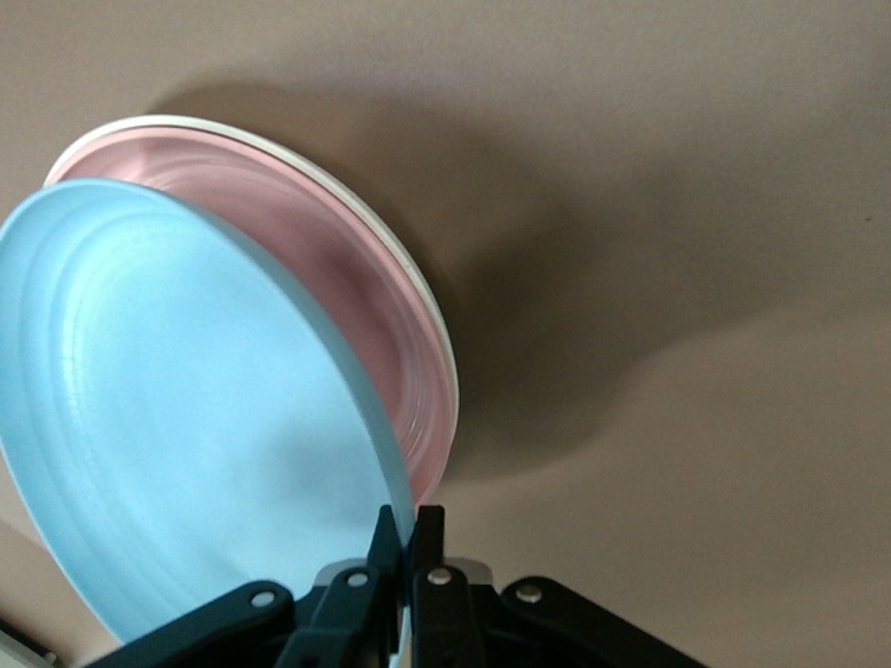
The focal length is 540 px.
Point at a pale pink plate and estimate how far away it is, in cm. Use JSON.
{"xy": [348, 279], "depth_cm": 20.2}
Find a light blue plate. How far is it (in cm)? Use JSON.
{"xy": [181, 416], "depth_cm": 19.9}
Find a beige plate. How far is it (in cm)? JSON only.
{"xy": [425, 299], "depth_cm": 19.2}
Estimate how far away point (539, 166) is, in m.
0.18
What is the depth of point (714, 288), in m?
0.18
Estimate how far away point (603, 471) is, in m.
0.24
